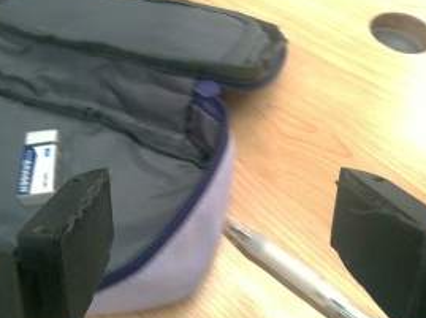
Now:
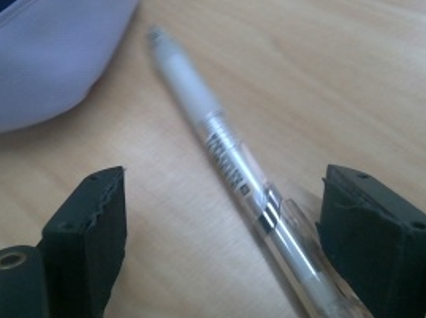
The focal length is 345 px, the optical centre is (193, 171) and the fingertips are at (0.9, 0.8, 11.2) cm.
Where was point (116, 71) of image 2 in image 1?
[214, 258]
